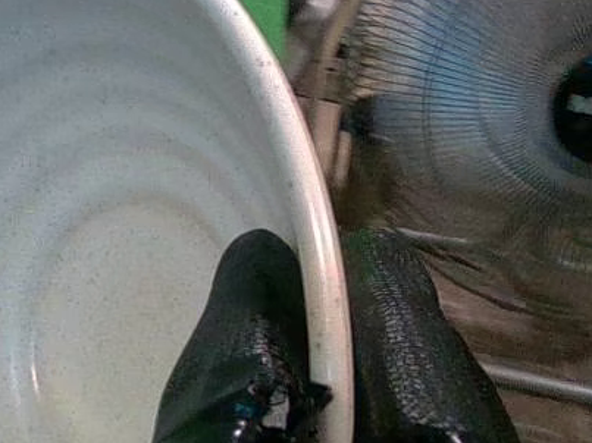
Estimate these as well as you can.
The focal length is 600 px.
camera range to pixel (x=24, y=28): 12.0 centimeters
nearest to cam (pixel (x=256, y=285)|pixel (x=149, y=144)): pixel (x=256, y=285)
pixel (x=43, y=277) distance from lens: 14.0 centimeters
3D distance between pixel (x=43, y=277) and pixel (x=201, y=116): 6.2 centimeters
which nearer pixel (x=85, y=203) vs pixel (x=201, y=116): pixel (x=201, y=116)
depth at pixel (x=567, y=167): 52.9 centimeters
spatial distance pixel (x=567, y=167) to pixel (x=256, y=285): 51.9 centimeters
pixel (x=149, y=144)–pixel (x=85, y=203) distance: 2.4 centimeters
